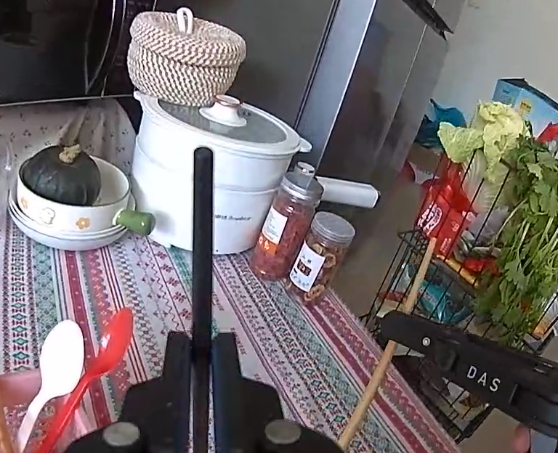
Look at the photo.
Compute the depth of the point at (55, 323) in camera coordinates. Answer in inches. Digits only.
16.1

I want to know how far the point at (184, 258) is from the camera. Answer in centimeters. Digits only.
59.5

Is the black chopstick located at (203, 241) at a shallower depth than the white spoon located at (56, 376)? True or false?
True

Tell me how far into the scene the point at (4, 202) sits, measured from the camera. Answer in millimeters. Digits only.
509

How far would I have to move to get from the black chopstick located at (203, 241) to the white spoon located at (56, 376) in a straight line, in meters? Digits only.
0.179

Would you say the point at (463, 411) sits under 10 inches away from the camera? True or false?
False

